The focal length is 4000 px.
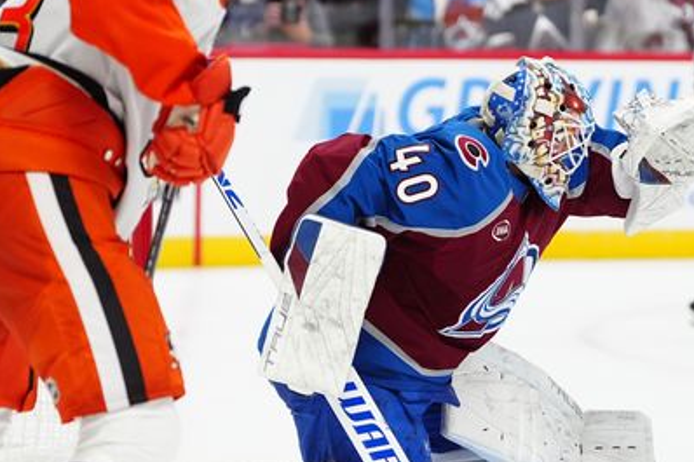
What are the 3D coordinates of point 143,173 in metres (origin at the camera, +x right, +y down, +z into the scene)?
(-0.27, -0.08, 5.33)

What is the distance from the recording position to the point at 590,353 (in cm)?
1152

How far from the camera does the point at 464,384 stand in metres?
6.97

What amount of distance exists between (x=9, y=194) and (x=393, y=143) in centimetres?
161

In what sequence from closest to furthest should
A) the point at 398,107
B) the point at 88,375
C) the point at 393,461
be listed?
the point at 88,375 → the point at 393,461 → the point at 398,107

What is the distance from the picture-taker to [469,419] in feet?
22.7

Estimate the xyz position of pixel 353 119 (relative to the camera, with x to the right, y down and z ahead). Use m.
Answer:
(0.02, -0.41, 14.79)

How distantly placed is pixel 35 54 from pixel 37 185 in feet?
0.75

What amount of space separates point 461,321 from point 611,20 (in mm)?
9579

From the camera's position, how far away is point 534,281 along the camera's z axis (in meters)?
14.1

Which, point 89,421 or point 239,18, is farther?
point 239,18

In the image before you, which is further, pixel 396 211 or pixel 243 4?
pixel 243 4

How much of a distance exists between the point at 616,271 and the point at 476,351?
25.8 ft

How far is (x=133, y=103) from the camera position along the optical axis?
521cm

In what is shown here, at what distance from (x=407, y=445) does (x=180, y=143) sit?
1.79 metres

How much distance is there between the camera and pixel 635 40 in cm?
1612

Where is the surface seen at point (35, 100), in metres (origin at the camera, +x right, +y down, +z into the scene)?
(-0.40, -0.17, 5.12)

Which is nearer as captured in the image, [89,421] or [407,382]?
[89,421]

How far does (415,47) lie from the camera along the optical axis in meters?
15.5

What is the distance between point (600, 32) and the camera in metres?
16.2

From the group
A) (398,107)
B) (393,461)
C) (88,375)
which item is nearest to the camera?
(88,375)

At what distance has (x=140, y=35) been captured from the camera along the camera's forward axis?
4928mm

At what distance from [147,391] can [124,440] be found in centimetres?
8
